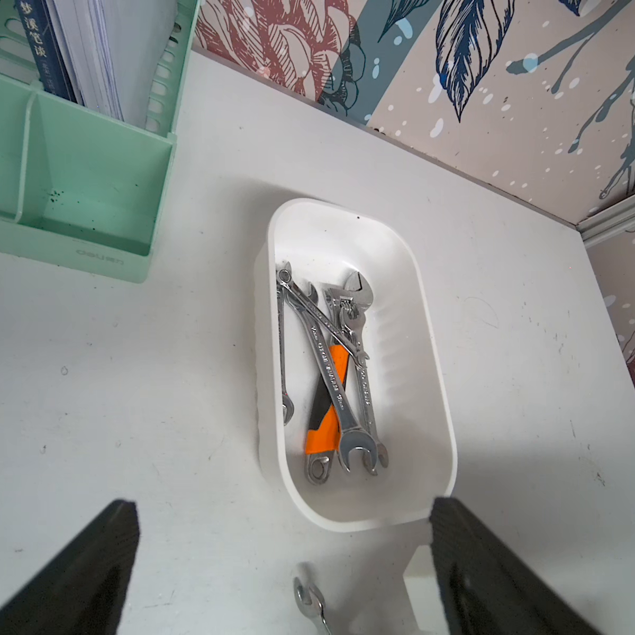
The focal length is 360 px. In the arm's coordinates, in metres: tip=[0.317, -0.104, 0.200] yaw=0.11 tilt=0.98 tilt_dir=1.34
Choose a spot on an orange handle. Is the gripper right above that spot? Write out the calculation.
Orange handle: at (321, 440)
Where the gripper would land: (162, 495)
Error right in the picture ≈ 0.125 m
Error up in the picture ≈ 0.040 m
Picture right, in the arm's axes = (cos(yaw), sin(yaw)) = (cos(0.11), sin(0.11)) = (0.994, 0.110)
Picture up, in the arm's axes = (-sin(yaw), cos(yaw)) = (-0.110, 0.994)
Move = error right × picture right + error up × picture up = 0.125 × (0.994, 0.110) + 0.040 × (-0.110, 0.994) = (0.120, 0.054) m
Target = tip + move = (0.317, -0.104) + (0.120, 0.054) = (0.437, -0.050) m
Length of the move = √(0.120² + 0.054²) = 0.132 m
Lined up (within 0.02 m)? 0.132 ≥ 0.02, so no
